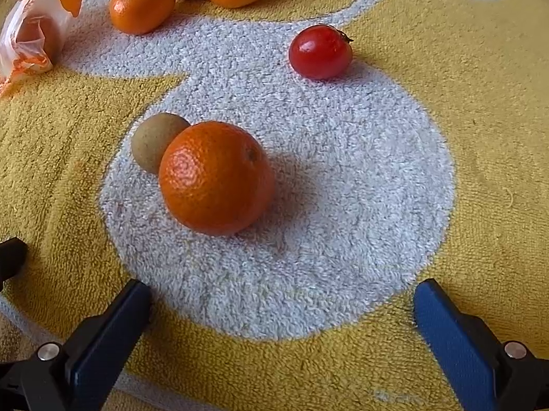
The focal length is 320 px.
1. If a person looks straight into the lens, is the red tomato near (319, 52) on their left side relative to the orange near (214, 175)?
yes
2. If you cropped inward from the right edge of this photo, which would be cut off first, the small brown fruit near (153, 134) or the red tomato near (319, 52)?
the red tomato
